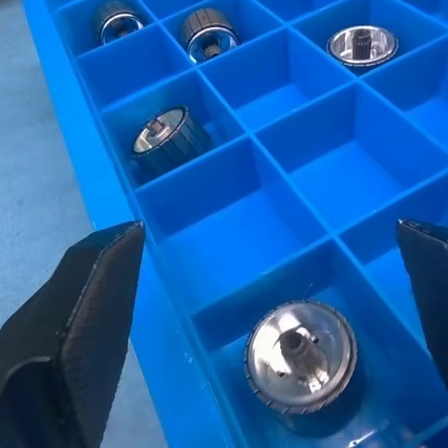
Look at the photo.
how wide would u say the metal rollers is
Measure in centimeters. About 3 centimetres across.
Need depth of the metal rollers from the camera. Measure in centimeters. Somewhere near 12 centimetres.
